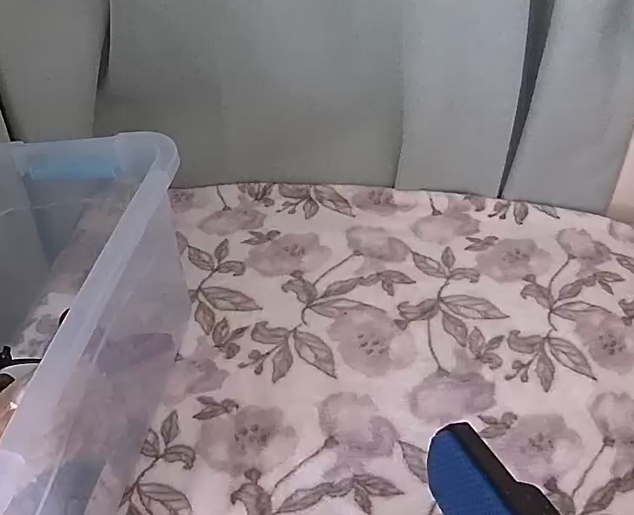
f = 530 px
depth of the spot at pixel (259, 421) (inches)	14.6
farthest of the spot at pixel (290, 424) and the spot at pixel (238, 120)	spot at pixel (238, 120)
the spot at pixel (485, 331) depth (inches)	16.5
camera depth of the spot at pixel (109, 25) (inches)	16.9
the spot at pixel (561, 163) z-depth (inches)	18.9
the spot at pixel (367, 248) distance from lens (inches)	19.6
